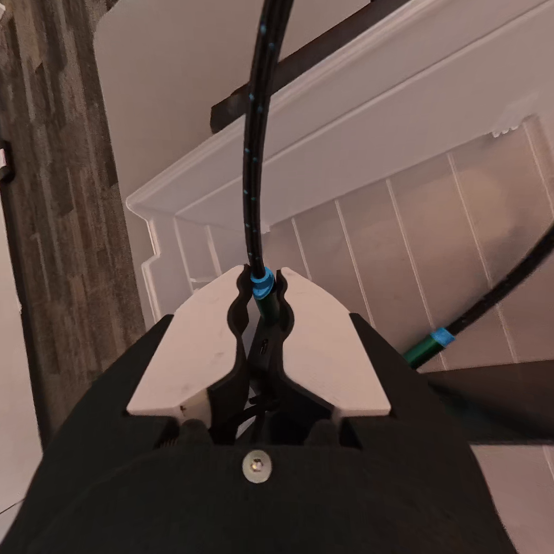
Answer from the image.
Estimate the distance that separates the surface at (133, 175) and the surface at (524, 453). around 38.6 cm
Give me the range from the camera to the surface at (541, 13). around 9.1 cm
In terms of depth, which comes first from the camera: the surface at (393, 23) or the surface at (17, 550)? the surface at (17, 550)
For this image, is the camera closer to the surface at (57, 260) or not, when compared with the surface at (133, 175)? no
Based on this photo, what's the distance between the surface at (541, 13) and the surface at (4, 379)? around 260.9 cm
Am I right that the surface at (524, 453) is closer to the camera than the surface at (4, 379), or not? yes
Kindly provide the distance between the surface at (393, 23) and the surface at (57, 260). around 215.6 cm
